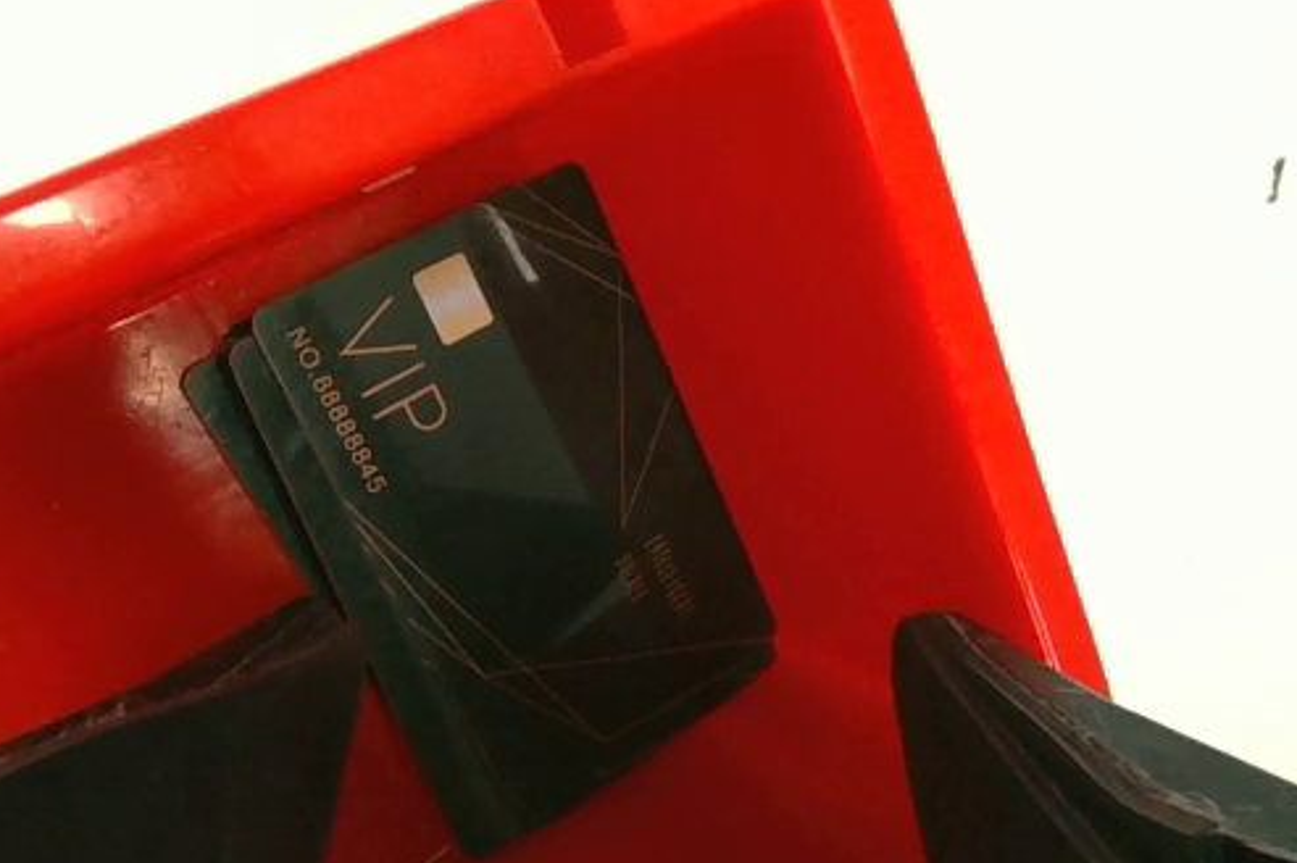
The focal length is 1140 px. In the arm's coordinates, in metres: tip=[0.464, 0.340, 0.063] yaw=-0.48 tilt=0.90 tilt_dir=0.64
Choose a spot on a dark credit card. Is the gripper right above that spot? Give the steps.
Dark credit card: pixel (493, 472)
Spot straight below the gripper: (543, 593)
Offset right in the picture ≈ -0.007 m
Offset up in the picture ≈ 0.019 m
Picture right, in the arm's axes = (cos(yaw), sin(yaw)) = (cos(-0.48), sin(-0.48)) = (0.887, -0.462)
Picture up, in the arm's axes = (-sin(yaw), cos(yaw)) = (0.462, 0.887)
Move = offset right × picture right + offset up × picture up = -0.007 × (0.887, -0.462) + 0.019 × (0.462, 0.887) = (0.003, 0.020) m
New position = tip + move = (0.464, 0.340) + (0.003, 0.020) = (0.467, 0.360) m
Distance to move = √(0.003² + 0.020²) = 0.02022 m
Lined up (within 0.02 m)? 0.02022 ≥ 0.02, so no
